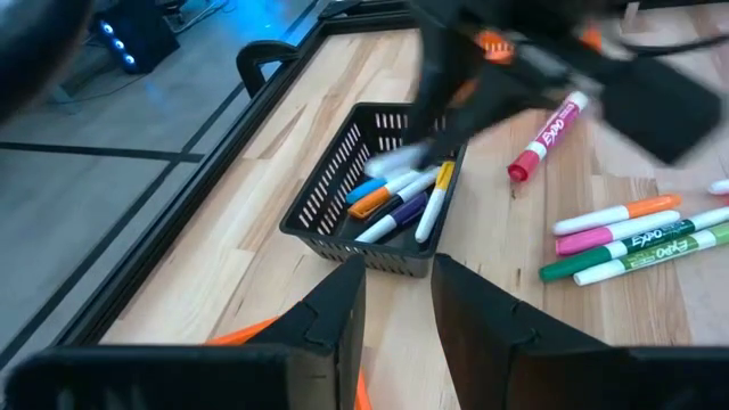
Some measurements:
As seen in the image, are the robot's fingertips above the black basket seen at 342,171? no
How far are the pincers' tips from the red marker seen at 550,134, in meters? approximately 0.267 m
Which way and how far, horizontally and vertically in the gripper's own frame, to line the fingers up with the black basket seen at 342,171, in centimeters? left by 3.2 cm / down by 2.4 cm
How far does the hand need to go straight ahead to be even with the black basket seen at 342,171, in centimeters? approximately 21.6 cm
